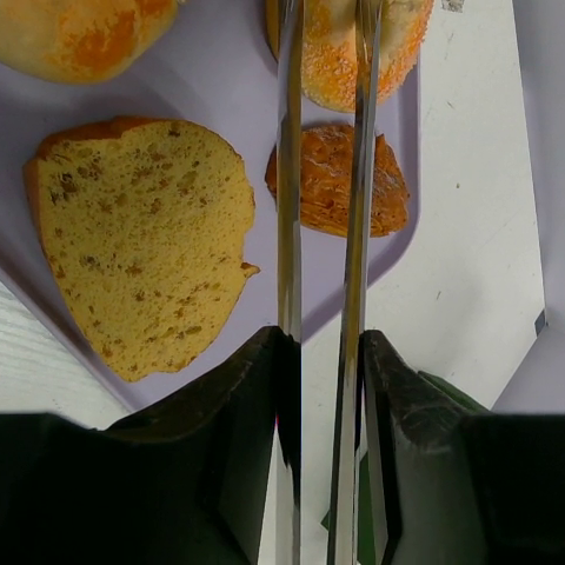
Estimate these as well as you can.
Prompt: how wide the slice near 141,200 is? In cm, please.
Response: 8

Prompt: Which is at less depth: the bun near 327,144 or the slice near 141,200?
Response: slice

